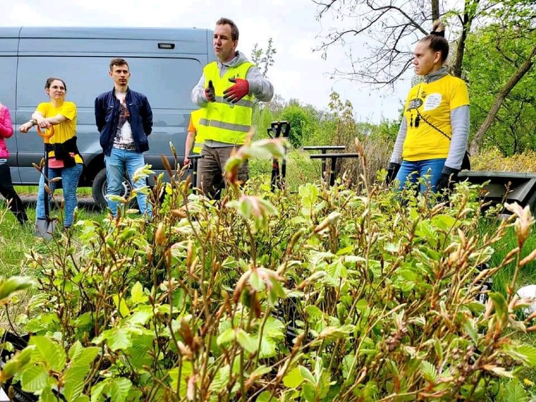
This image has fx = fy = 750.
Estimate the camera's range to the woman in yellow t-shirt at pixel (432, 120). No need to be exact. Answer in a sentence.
The estimated depth of the woman in yellow t-shirt at pixel (432, 120) from the camera is 4.8 m.
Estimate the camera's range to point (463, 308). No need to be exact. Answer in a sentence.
The estimated depth of point (463, 308) from the camera is 2.5 m.
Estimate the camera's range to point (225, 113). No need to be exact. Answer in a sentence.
The estimated depth of point (225, 113) from the camera is 5.1 m.
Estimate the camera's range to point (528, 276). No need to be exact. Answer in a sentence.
The estimated depth of point (528, 276) from the camera is 4.7 m.
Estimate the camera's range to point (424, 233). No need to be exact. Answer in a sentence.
The estimated depth of point (424, 233) from the camera is 2.8 m.
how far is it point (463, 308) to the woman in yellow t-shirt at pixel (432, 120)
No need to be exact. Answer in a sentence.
The distance of point (463, 308) from the woman in yellow t-shirt at pixel (432, 120) is about 2.4 m.
